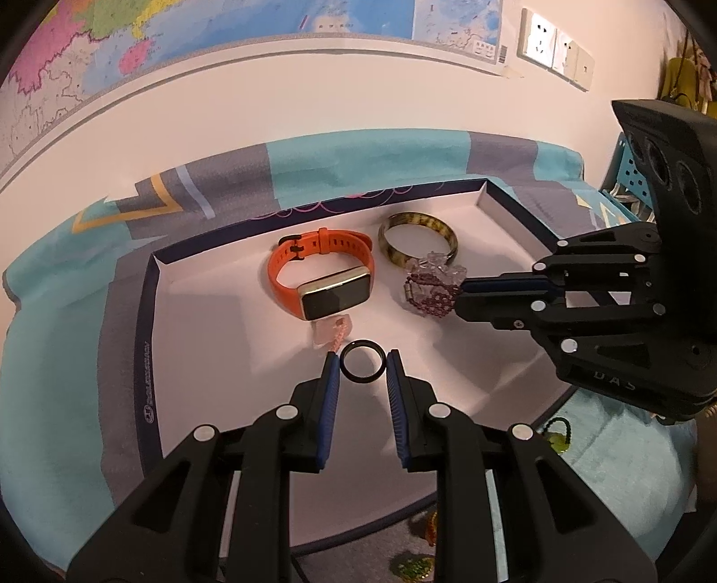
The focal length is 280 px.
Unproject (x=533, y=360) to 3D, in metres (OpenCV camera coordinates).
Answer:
(0.109, 0.045, 0.146)

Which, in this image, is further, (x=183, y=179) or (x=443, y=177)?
(x=443, y=177)

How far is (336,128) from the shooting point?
25.7 cm

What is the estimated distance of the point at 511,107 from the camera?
0.987 ft

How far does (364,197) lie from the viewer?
19.8 cm

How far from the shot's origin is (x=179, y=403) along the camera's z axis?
11.6 cm

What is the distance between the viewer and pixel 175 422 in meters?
0.107

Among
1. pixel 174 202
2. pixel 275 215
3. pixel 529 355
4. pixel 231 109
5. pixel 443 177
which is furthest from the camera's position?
pixel 443 177

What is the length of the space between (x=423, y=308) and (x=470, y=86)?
30.5 centimetres

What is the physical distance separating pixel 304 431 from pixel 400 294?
0.115 metres

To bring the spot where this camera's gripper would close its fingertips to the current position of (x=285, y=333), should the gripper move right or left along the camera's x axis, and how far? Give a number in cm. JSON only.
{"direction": "left", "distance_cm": 4.3}

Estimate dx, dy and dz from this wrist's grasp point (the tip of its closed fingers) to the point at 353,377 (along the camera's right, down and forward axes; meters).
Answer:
(-0.004, 0.007, -0.003)

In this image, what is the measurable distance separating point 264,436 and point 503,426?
0.120 metres

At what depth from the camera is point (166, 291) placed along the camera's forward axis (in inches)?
6.18

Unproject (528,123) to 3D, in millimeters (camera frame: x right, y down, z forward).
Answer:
(275, -273, 331)

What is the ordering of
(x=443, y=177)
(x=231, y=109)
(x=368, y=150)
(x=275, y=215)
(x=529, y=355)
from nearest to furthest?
(x=529, y=355), (x=275, y=215), (x=231, y=109), (x=368, y=150), (x=443, y=177)

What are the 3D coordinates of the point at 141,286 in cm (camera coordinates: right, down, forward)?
(-17.1, -0.2, 16.4)

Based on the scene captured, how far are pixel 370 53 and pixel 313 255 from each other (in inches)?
8.64

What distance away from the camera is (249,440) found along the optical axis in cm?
6.5

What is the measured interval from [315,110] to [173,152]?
15.0cm

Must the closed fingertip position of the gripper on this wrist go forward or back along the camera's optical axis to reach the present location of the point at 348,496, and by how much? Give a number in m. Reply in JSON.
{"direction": "back", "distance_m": 0.033}

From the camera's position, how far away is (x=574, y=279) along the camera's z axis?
118 mm

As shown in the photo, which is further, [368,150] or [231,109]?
[368,150]

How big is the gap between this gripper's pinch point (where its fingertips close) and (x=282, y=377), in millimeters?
42

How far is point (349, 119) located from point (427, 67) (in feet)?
0.377

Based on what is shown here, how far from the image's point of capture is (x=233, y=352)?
0.460 ft

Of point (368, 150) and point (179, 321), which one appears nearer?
point (179, 321)
